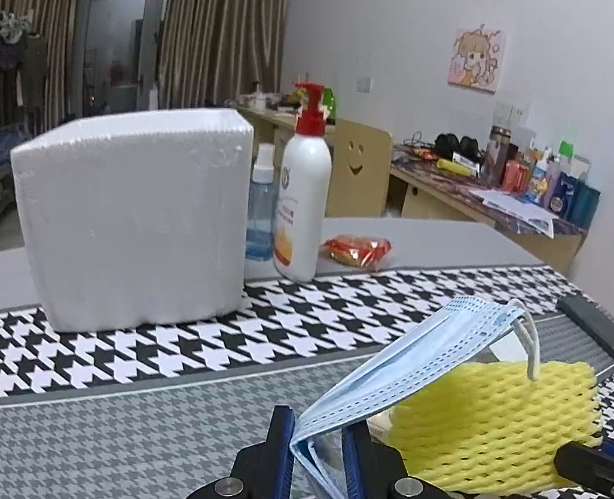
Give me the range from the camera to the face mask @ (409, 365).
Around 0.4 feet
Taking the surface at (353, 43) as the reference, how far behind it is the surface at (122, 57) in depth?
Around 2.4 feet
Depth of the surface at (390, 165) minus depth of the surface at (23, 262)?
Around 2.4 feet
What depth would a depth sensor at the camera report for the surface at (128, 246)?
Around 0.8 feet
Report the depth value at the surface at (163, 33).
Around 9.7 feet
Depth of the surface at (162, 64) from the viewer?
Around 10.1 feet
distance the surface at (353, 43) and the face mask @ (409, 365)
Around 8.7 feet
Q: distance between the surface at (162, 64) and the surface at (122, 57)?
Around 1.6 feet
